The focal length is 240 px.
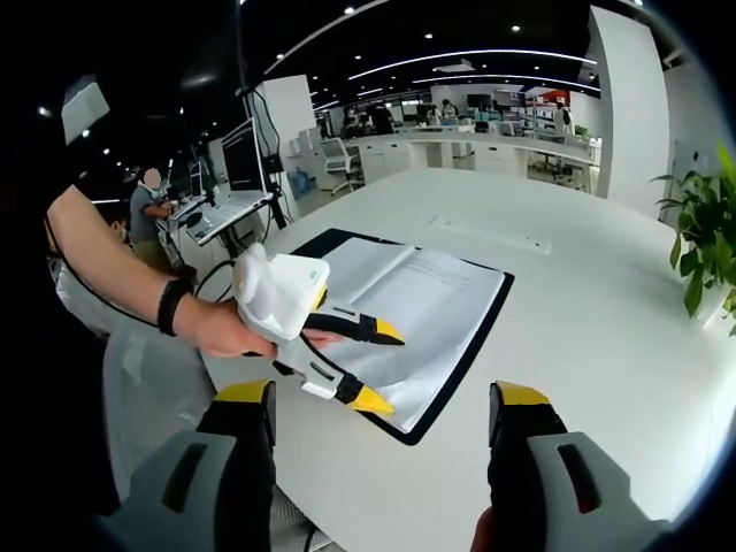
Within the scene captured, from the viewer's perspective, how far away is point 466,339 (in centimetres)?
28.8

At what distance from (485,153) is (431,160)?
104.5cm

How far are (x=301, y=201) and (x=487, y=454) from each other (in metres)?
3.860

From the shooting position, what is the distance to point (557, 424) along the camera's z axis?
56 millimetres

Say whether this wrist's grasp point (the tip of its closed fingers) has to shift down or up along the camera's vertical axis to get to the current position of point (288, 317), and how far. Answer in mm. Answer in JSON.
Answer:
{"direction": "up", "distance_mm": 33}

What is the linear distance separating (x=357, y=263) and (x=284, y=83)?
4931 mm

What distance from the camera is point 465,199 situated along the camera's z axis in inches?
27.14

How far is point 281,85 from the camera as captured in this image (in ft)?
10.425

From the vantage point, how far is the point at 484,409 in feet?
0.707

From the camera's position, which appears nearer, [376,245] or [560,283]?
[560,283]

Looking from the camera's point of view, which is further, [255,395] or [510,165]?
[510,165]

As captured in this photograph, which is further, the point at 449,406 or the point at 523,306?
the point at 523,306

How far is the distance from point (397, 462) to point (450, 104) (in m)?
6.124

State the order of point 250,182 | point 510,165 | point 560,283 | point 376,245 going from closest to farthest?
point 560,283
point 376,245
point 250,182
point 510,165

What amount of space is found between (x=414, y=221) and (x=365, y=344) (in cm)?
39.6

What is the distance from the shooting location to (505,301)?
0.333m

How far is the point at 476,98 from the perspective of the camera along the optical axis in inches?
159.19

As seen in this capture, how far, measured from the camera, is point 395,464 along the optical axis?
0.188 metres

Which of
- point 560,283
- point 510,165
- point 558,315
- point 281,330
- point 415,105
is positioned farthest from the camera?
point 415,105

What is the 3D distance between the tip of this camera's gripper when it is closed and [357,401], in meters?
0.104

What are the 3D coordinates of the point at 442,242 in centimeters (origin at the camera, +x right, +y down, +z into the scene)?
(13.7, -8.3, 50.0)

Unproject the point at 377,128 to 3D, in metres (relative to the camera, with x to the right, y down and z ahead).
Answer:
(-0.003, -3.114, 4.248)

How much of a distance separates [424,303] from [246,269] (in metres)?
0.259

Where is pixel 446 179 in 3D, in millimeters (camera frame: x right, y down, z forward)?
(276, -405, 888)

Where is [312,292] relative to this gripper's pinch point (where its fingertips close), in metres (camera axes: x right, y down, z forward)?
(-0.054, -0.053, 0.055)

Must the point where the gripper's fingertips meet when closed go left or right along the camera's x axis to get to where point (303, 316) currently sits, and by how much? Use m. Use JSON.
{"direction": "left", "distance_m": 0.062}

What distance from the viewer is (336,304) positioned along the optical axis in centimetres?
27.0
